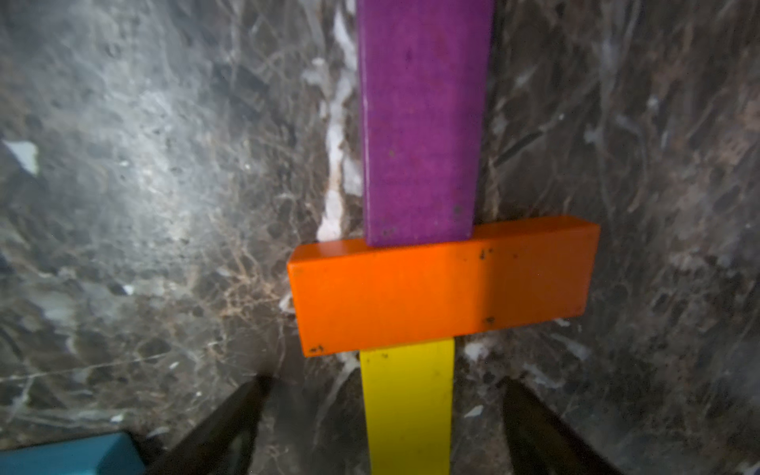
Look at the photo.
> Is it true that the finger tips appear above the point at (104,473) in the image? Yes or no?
Yes.
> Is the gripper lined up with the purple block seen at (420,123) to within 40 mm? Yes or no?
No.
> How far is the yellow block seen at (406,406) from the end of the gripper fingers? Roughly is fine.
1 cm.
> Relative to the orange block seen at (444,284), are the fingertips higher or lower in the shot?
Lower.
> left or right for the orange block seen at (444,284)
Right.
